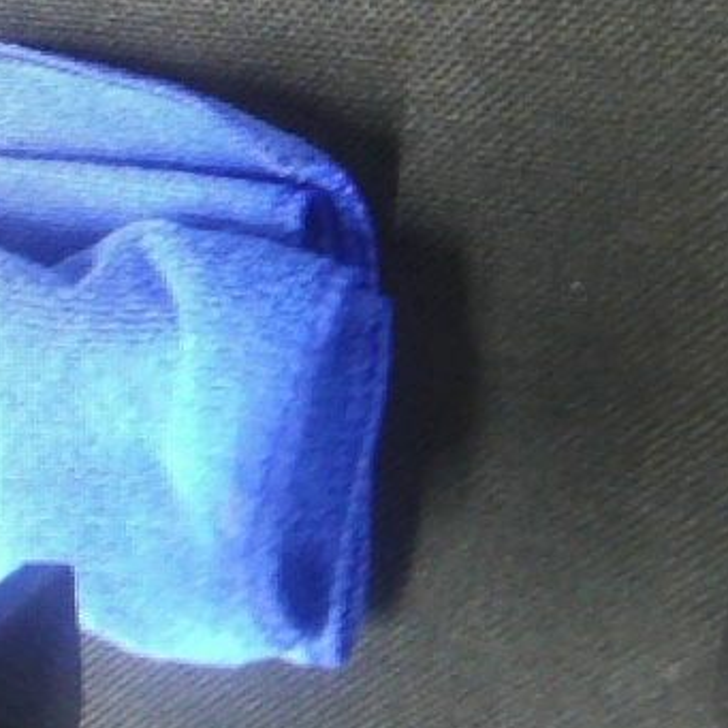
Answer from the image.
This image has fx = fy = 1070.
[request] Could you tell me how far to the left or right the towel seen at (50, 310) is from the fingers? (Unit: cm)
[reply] 5 cm left, approximately.
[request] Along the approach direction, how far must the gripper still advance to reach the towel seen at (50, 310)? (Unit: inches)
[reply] Still 2 in.
